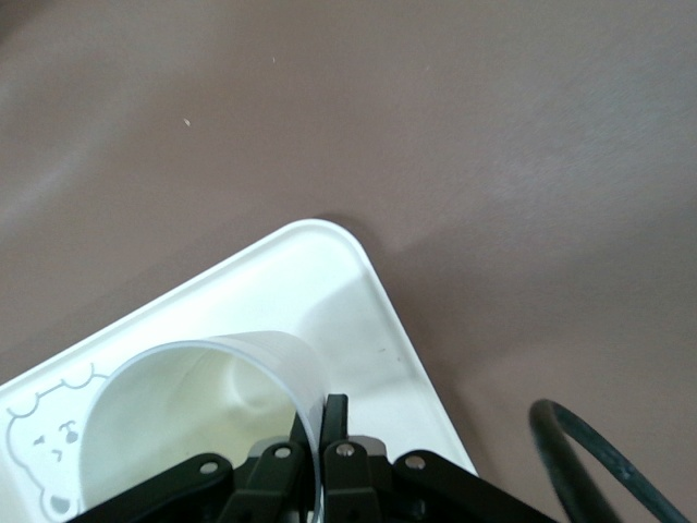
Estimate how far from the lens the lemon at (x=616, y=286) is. I don't see any lemon in this image.
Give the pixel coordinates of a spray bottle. I don't see any spray bottle in this image.
